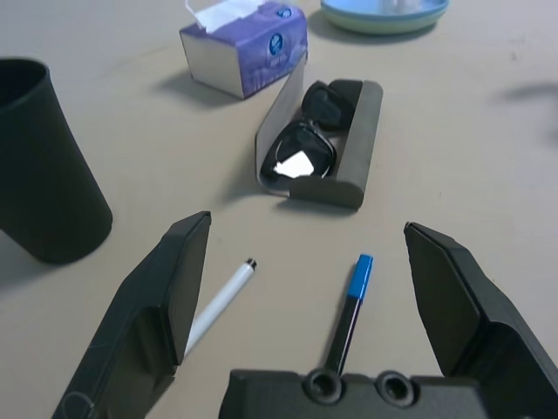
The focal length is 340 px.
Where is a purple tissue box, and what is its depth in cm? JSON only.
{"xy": [239, 58], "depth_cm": 36.1}
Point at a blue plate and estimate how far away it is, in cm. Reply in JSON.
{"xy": [369, 17], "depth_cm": 47.2}
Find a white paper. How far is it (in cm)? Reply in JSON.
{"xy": [212, 17], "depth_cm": 39.4}
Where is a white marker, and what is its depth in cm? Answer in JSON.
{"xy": [225, 296], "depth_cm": 22.0}
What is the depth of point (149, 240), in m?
0.27
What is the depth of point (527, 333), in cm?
7.4
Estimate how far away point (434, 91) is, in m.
0.39
